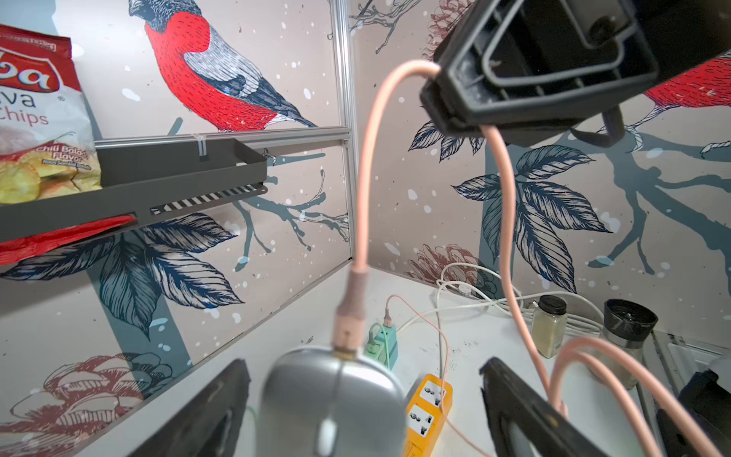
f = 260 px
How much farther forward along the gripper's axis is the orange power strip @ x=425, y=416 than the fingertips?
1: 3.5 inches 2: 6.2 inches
2

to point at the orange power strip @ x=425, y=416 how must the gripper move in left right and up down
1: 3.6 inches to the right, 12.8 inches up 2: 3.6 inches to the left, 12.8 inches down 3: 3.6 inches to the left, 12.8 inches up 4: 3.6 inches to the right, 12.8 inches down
4

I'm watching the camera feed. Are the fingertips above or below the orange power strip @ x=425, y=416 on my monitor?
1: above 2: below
1

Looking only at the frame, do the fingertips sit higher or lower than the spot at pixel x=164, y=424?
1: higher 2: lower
1

